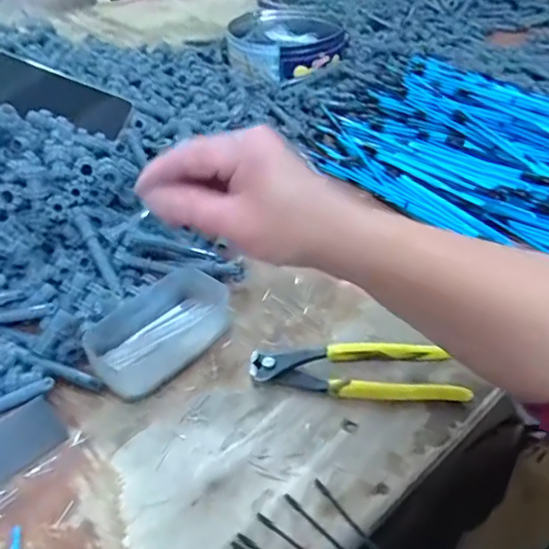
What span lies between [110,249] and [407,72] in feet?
1.471

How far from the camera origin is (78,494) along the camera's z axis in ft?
1.178

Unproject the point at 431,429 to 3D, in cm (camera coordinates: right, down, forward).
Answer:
(11.4, 11.3, 39.5)

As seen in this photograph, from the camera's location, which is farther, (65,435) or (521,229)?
(521,229)

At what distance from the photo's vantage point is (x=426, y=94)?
65.6cm

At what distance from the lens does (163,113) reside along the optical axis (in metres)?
0.661

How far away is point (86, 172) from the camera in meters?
0.534

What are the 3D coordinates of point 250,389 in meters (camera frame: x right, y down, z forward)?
(-0.019, 0.089, 0.420)

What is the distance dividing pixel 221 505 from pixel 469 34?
0.998 m

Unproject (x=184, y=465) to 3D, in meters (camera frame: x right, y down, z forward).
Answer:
(-0.063, 0.132, 0.376)

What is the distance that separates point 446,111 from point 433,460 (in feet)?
1.379

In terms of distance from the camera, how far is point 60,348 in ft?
1.428

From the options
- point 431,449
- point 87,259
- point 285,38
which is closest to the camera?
point 431,449

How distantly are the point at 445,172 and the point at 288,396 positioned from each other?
0.318m

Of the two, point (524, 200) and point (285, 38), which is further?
point (285, 38)

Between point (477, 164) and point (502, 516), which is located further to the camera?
point (502, 516)

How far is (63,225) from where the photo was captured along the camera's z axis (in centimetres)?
51.3

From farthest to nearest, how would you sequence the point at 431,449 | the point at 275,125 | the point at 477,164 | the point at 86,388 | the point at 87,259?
the point at 275,125, the point at 477,164, the point at 87,259, the point at 86,388, the point at 431,449

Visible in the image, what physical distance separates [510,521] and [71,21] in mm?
1290

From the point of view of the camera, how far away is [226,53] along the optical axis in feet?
3.088

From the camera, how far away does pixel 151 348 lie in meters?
0.442

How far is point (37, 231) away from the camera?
1.686 ft

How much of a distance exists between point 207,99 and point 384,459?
52.8cm
